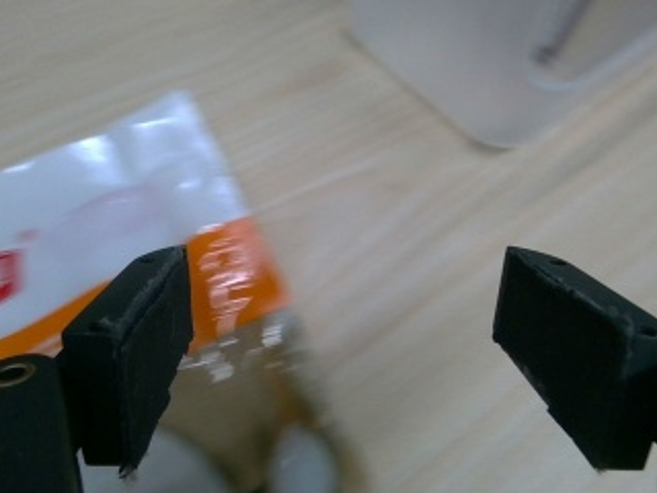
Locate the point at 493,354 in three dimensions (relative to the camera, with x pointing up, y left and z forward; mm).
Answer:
(-44, -67, 184)

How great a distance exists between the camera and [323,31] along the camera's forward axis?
268mm

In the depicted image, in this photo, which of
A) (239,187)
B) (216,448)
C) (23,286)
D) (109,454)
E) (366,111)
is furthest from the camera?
(366,111)

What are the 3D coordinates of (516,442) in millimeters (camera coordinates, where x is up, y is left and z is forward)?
(-73, -70, 168)

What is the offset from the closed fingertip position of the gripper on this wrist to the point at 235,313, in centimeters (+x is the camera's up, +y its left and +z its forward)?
(-1.5, 3.5, 3.4)

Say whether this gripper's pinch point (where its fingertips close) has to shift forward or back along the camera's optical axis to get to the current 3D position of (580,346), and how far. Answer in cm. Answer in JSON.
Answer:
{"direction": "back", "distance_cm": 3.7}

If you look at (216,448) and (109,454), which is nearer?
(109,454)

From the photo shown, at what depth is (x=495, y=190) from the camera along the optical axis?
8.73 inches

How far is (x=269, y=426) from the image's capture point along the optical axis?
0.467 ft

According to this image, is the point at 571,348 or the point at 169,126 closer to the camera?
the point at 571,348

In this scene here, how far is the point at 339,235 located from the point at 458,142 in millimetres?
85

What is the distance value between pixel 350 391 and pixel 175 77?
0.623ft

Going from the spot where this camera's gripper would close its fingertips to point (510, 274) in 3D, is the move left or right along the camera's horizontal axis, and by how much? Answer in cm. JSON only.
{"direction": "right", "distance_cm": 3.4}

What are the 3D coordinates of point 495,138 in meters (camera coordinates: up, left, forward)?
(0.053, -0.082, 0.223)

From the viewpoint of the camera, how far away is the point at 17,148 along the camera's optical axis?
21.2cm

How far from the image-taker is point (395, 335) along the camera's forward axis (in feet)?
0.602

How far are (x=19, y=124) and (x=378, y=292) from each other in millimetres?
200

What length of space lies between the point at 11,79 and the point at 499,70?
0.250 m

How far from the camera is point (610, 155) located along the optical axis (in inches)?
9.38

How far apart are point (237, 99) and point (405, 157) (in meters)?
0.095

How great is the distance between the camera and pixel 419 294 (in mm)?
193

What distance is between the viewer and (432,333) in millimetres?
185

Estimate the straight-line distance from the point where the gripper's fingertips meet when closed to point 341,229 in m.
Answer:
0.092

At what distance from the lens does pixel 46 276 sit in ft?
0.516

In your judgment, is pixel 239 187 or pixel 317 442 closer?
pixel 317 442

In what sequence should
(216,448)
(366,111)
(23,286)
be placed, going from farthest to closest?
1. (366,111)
2. (23,286)
3. (216,448)

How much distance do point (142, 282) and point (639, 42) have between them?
0.773 ft
